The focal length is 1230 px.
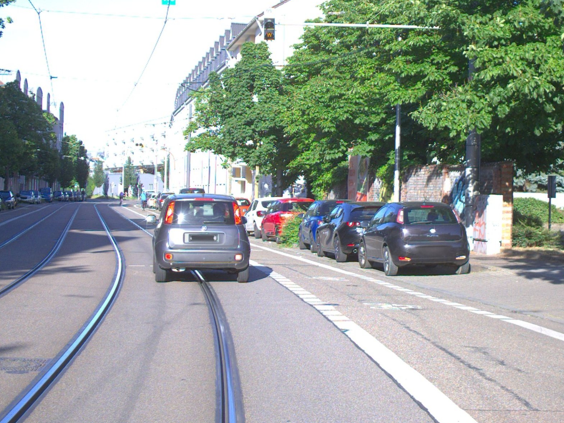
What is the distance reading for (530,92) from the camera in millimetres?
24996

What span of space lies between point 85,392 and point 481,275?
15.5m

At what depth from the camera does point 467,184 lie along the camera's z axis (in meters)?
33.7

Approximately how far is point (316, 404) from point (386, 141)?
32906mm

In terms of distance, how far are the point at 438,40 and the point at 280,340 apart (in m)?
21.0

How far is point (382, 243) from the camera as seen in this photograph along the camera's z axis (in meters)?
26.4

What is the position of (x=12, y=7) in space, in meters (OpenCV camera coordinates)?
(-8.28, -6.22, 37.86)

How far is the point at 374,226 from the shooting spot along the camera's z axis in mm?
26674

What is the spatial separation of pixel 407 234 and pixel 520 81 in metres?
4.98

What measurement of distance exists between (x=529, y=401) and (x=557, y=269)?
15.9 metres

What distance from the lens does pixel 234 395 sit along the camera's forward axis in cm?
984

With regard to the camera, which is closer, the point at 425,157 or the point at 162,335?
the point at 162,335

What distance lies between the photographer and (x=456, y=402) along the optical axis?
8.87 m

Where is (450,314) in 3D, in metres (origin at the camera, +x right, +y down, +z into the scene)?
(2.22, 1.35, 16.19)

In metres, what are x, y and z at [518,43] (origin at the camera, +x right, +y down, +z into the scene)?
(4.95, -3.48, 25.74)

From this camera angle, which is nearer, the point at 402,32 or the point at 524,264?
the point at 524,264

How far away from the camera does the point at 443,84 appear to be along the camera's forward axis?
3342cm

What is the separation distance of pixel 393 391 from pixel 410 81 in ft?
98.3

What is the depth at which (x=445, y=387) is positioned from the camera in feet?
31.9

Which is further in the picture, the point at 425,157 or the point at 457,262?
the point at 425,157

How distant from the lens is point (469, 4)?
2743 centimetres

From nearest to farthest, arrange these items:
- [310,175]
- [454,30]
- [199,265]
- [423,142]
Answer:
[199,265], [454,30], [423,142], [310,175]

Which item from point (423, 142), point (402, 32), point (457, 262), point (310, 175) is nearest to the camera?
point (457, 262)
